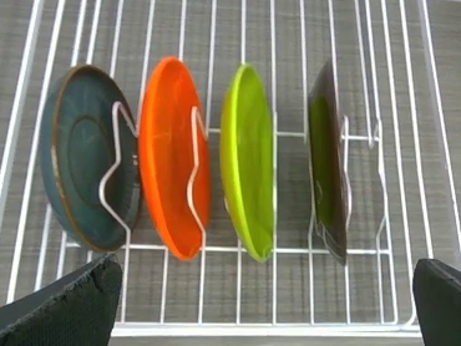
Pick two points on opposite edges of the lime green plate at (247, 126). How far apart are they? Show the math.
Physical size ~ 13.1 cm
Opposite edges: (245, 64), (248, 250)
Apparent size = sqrt((248 - 245)**2 + (250 - 64)**2) = 186 px
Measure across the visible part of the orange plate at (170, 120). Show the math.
Physical size ~ 13.9 cm
Opposite edges: (159, 62), (188, 259)
Apparent size = sqrt((188 - 159)**2 + (259 - 62)**2) = 199 px
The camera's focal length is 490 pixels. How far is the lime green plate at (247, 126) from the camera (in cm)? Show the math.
Distance = focal length * physical size / apparent size = 490 * 13.1 / 186 = 34.5 cm
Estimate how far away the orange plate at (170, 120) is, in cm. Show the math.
Distance = focal length * physical size / apparent size = 490 * 13.9 / 199 = 34.2 cm
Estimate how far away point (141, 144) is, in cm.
29.9
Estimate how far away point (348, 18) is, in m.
0.529
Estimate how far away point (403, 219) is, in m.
0.461
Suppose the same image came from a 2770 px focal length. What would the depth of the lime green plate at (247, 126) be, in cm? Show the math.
Distance = focal length * physical size / apparent size = 2770 * 13.1 / 186 = 195.1 cm
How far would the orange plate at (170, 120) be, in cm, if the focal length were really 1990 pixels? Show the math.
Distance = focal length * physical size / apparent size = 1990 * 13.9 / 199 = 139.0 cm
